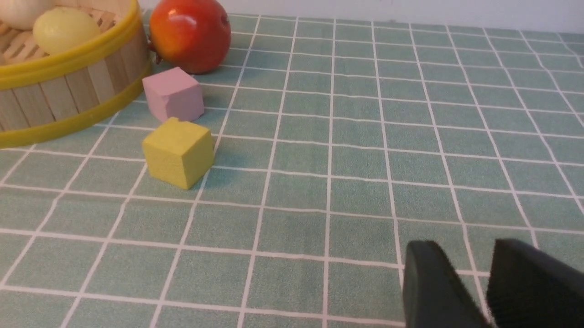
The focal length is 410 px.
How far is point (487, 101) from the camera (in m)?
0.418
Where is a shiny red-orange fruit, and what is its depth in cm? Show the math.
Pixel: (190, 34)
Edge pixels: (149, 37), (231, 37)
Apparent span = 231 - 149 = 82 px
Actual span ≈ 7.6 cm
Distance from the camera = focal length × actual span / apparent span = 410 × 7.6 / 82 = 38.0 cm
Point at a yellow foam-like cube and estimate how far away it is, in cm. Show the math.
Pixel: (178, 153)
Edge pixels: (144, 138), (211, 165)
Apparent span = √((211 - 144)² + (165 - 138)²) = 72 px
Actual span ≈ 5.3 cm
Distance from the camera = focal length × actual span / apparent span = 410 × 5.3 / 72 = 30.2 cm
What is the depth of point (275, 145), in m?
0.354
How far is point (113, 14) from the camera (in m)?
0.459
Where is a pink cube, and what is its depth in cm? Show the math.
Pixel: (173, 94)
Edge pixels: (148, 104), (201, 88)
Apparent span = √((201 - 148)² + (104 - 88)²) = 55 px
Actual span ≈ 5.0 cm
Distance from the camera = focal length × actual span / apparent span = 410 × 5.0 / 55 = 37.3 cm
